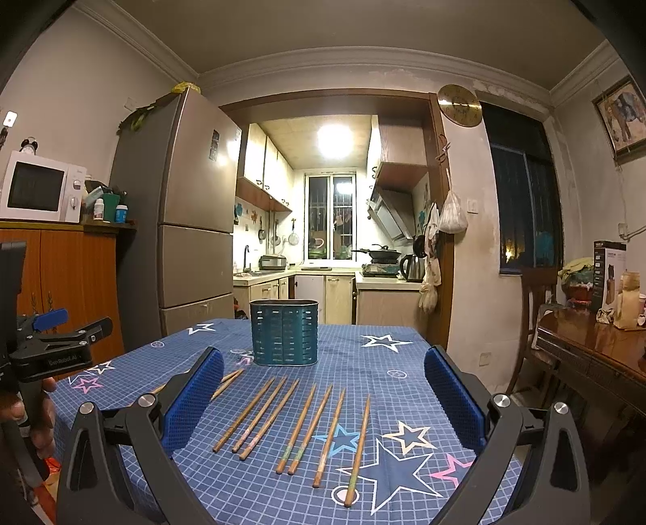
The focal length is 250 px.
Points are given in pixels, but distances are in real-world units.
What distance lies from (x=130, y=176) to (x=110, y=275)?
51.9 cm

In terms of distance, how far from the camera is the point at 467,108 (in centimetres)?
122.4

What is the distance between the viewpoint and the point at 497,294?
4.312 feet

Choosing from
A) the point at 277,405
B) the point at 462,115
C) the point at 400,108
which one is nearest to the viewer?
the point at 277,405

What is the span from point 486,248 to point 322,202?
9.025 ft

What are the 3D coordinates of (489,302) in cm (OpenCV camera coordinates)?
(106.4, 17.3, 132.3)

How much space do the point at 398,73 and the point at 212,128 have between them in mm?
1333

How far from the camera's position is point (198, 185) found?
1026 millimetres

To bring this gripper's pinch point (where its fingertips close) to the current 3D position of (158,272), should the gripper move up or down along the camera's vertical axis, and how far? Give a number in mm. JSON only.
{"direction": "up", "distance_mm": 46}

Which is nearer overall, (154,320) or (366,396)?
(366,396)

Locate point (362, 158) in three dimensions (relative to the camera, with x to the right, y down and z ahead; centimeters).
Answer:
(54.6, -157.4, 309.1)

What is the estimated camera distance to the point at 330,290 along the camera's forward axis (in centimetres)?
315.2

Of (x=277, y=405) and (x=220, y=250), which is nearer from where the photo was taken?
(x=277, y=405)

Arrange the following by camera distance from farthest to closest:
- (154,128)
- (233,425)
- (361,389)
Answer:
(154,128), (361,389), (233,425)

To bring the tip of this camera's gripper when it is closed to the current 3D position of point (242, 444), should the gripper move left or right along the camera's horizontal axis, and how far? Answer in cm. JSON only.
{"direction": "left", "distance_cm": 10.3}

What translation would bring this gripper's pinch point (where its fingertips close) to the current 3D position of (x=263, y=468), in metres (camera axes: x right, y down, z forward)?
(-0.068, 0.183, 0.085)

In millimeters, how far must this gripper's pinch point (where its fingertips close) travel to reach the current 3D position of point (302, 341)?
411

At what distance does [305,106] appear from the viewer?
1499 mm

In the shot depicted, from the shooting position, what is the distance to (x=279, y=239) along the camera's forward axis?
3.631 m

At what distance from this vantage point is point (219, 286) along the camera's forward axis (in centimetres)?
125.6

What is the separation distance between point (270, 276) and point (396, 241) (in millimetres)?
1430

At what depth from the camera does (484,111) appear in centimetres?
131.3

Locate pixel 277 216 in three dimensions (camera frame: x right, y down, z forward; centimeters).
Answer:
(-66.2, -87.6, 360.5)

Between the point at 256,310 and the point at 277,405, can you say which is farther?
the point at 256,310

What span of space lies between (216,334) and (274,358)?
31.2 cm

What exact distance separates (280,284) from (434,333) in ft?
5.353

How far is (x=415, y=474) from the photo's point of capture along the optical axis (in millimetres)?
195
